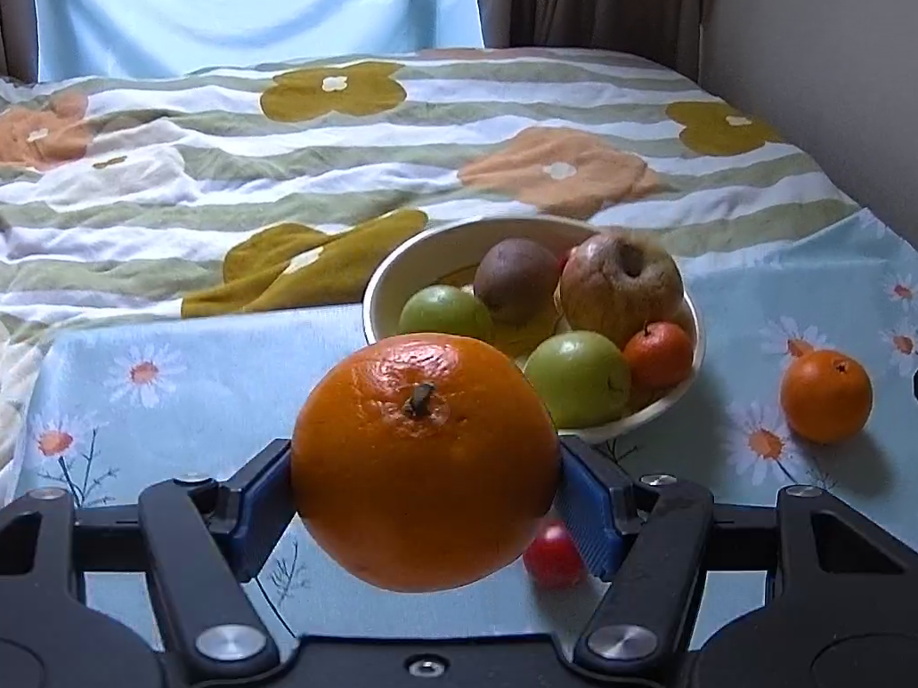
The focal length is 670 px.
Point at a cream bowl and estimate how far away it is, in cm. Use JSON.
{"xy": [444, 252], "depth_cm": 45.0}
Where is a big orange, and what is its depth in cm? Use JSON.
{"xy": [425, 469], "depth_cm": 12.0}
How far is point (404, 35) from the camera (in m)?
1.616
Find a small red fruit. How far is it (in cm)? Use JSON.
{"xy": [662, 352], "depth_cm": 33.2}
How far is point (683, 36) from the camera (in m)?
1.458
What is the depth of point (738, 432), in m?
0.352
